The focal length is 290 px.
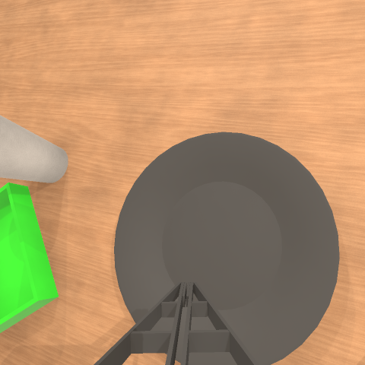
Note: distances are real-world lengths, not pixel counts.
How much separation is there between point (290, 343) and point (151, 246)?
0.151m

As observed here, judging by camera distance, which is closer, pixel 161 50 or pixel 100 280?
pixel 100 280

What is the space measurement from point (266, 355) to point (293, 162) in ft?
0.510

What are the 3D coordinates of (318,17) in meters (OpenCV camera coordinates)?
(0.136, -0.165, 0.280)

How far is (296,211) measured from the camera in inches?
9.50

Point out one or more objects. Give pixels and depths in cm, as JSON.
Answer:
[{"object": "tray", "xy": [4, 262], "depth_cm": 38.4}, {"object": "cup", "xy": [8, 150], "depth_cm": 30.2}, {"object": "plate", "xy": [230, 243], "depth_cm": 26.7}]

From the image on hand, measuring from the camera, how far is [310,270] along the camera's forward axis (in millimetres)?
225

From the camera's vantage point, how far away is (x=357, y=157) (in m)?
0.239

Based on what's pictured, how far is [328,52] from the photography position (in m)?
0.268

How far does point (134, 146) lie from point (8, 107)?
0.239 meters

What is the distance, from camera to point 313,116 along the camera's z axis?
0.262 m

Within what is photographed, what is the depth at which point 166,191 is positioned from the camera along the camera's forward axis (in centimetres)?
30.0

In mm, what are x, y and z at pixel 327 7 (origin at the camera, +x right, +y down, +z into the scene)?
(144, -175, 278)

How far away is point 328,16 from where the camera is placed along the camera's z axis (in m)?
0.276

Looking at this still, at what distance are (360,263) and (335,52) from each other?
19.4 centimetres

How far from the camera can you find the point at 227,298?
258 millimetres
